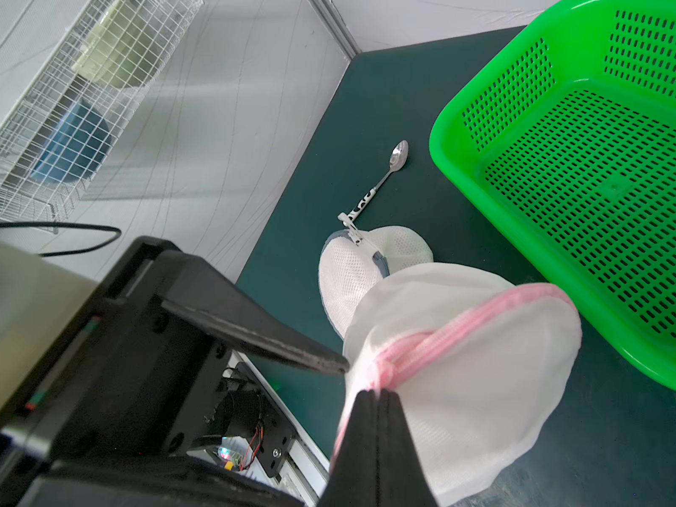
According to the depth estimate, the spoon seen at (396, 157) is 509 millimeters from the camera.
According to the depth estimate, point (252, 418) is 473 millimeters from the camera.
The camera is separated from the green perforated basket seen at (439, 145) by 350 millimeters.
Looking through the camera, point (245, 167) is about 677 millimeters away.
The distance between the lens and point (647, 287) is 248 millimeters.
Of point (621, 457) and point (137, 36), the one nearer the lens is point (621, 457).
